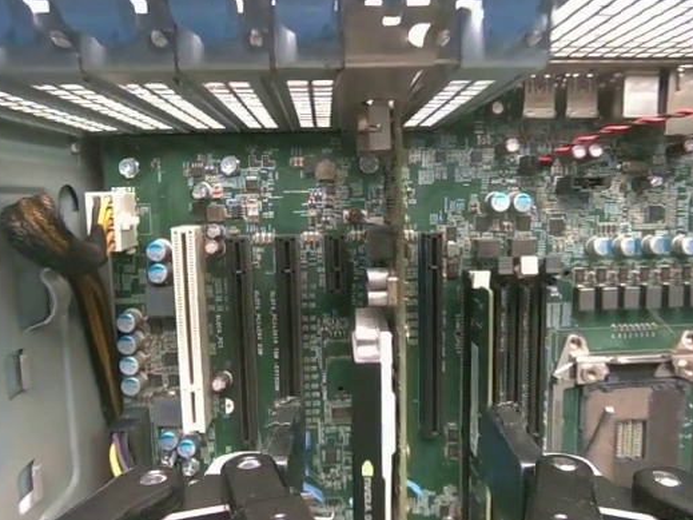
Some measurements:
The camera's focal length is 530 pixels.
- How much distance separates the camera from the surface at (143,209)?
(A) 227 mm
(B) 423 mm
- (A)
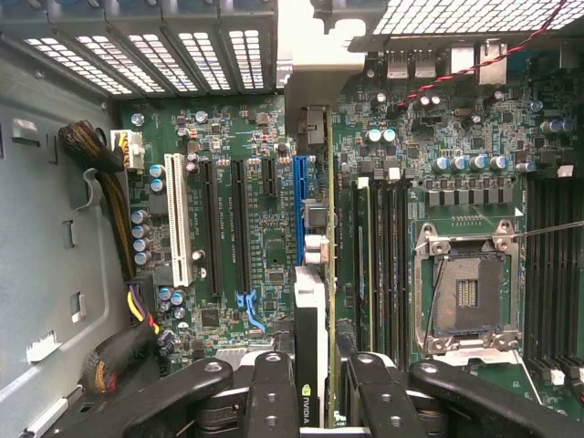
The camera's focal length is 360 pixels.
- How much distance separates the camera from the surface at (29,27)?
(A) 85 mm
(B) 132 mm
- (B)
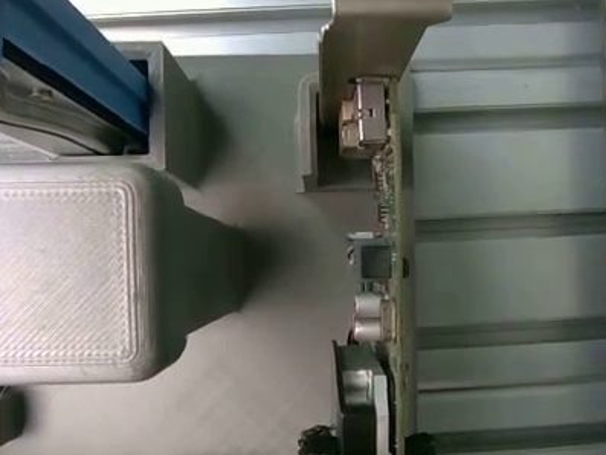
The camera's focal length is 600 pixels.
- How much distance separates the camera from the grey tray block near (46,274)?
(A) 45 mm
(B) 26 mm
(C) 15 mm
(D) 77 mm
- (D)
